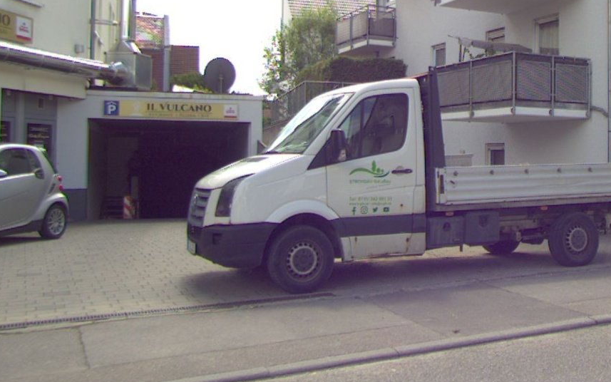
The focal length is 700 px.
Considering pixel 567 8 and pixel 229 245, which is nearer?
pixel 229 245

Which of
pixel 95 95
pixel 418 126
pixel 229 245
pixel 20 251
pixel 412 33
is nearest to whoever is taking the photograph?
pixel 229 245

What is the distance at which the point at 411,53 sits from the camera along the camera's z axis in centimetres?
2112

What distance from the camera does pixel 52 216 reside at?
41.2 ft

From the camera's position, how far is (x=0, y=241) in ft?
36.6

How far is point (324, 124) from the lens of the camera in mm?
7619

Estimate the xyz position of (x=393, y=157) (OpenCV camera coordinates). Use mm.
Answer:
(1004, -358, 7848)

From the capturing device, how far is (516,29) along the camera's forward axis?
638 inches

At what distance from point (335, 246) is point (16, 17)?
955cm

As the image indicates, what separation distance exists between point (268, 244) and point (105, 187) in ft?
63.6

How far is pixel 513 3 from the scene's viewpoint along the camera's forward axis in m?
16.2

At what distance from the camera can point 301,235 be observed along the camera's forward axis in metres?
7.65

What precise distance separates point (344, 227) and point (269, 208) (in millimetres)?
885

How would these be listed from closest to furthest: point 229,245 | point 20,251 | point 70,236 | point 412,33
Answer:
point 229,245 → point 20,251 → point 70,236 → point 412,33

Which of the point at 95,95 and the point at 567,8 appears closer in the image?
the point at 567,8

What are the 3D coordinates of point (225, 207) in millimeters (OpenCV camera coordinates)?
(-776, 155, 7389)

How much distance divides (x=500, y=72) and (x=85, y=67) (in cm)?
932

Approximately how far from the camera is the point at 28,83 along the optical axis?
15.1m

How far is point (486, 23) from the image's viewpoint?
685 inches

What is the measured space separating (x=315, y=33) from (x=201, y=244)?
3601 cm

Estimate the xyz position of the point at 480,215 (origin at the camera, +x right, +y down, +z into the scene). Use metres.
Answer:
(2.08, 0.29, 8.20)

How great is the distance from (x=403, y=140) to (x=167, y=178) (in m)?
36.7

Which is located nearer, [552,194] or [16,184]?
[552,194]
